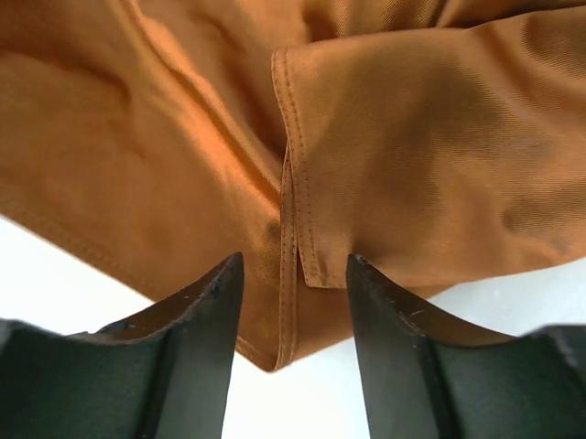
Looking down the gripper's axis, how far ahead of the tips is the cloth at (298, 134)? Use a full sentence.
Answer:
The gripper's remaining advance to be level with the cloth is 0.037 m.
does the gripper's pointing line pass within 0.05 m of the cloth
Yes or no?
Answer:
Yes.
